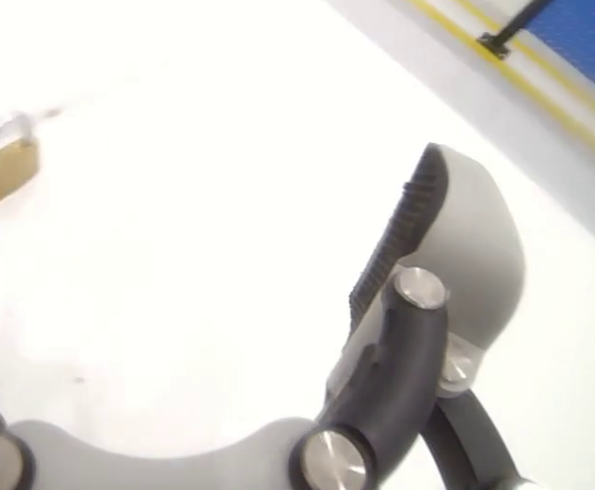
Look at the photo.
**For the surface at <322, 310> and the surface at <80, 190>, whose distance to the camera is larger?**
The surface at <322, 310>.

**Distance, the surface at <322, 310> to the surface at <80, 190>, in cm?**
Approximately 17.6 centimeters.

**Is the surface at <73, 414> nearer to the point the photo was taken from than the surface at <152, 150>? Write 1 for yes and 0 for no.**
1

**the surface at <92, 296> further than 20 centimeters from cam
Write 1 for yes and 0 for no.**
1

